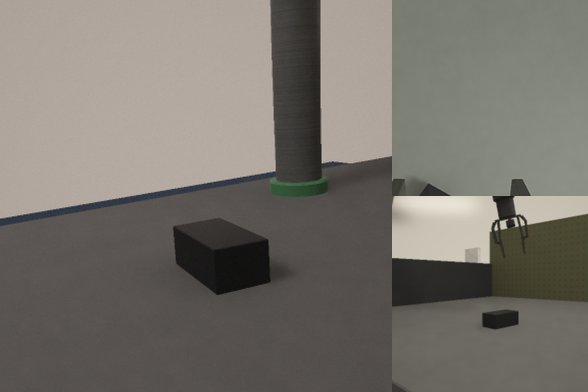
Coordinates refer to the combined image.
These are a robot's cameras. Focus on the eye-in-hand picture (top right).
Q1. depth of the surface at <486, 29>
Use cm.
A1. Roughly 32.3 centimeters.

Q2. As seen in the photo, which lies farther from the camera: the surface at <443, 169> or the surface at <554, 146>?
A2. The surface at <554, 146>.

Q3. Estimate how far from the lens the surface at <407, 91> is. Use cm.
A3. Roughly 30.0 centimeters.

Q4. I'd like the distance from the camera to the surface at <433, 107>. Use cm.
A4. Roughly 31.6 centimeters.

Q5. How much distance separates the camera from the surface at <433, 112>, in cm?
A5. Roughly 31.7 centimeters.

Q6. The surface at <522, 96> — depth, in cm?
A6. Roughly 36.0 centimeters.

